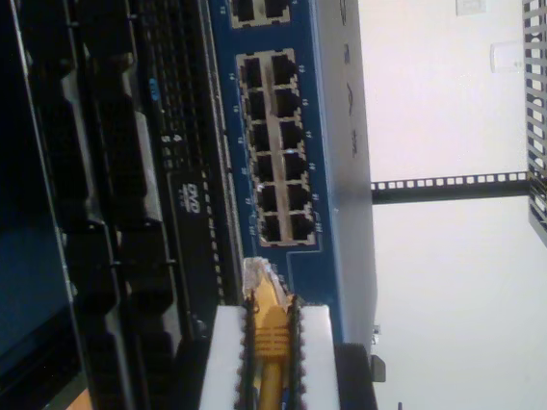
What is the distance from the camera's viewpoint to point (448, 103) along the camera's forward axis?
7.416 feet

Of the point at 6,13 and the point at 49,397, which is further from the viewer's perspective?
the point at 49,397

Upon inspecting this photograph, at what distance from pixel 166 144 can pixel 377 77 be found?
228.5 centimetres

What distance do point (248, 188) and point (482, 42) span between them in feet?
8.095

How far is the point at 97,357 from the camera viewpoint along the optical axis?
0.286m

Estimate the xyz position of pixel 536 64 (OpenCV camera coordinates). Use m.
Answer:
(0.244, -0.130, 0.544)

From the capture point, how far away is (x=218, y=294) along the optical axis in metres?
0.269

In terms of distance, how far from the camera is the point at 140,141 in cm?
25.4

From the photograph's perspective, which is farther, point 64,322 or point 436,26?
point 436,26

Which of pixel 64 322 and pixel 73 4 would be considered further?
pixel 64 322

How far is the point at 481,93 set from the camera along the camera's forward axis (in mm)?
2264

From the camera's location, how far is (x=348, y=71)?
1.141 ft

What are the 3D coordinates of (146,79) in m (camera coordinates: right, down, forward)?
(-0.053, -0.053, 0.248)

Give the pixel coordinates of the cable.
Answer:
(269, 335)

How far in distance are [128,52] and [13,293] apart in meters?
0.276

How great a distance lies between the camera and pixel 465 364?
156.8 centimetres

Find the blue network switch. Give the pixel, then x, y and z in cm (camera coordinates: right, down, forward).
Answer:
[324,110], at (2.2, -4.1, 25.0)

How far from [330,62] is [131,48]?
9.3 centimetres

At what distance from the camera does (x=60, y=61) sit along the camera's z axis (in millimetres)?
253
